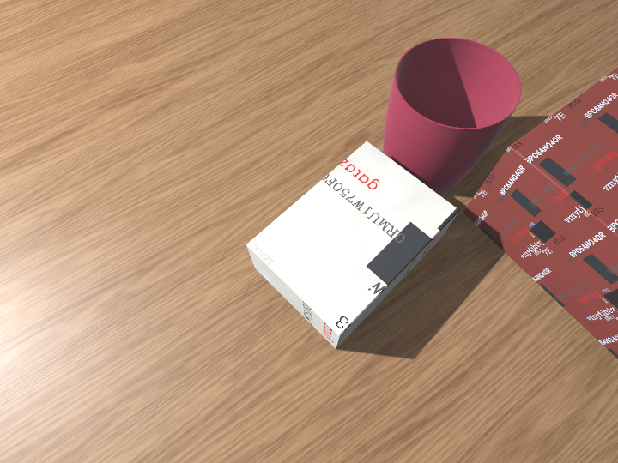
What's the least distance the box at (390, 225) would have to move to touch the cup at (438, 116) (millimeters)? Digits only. 14
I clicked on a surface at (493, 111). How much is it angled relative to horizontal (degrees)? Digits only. 88
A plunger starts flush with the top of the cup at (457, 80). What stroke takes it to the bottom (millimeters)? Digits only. 98
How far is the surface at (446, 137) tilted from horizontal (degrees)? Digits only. 90
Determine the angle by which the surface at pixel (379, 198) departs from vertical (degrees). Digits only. 90
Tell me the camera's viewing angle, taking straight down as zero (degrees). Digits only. 26
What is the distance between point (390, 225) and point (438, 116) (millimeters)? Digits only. 165
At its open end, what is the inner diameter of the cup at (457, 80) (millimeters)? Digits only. 96
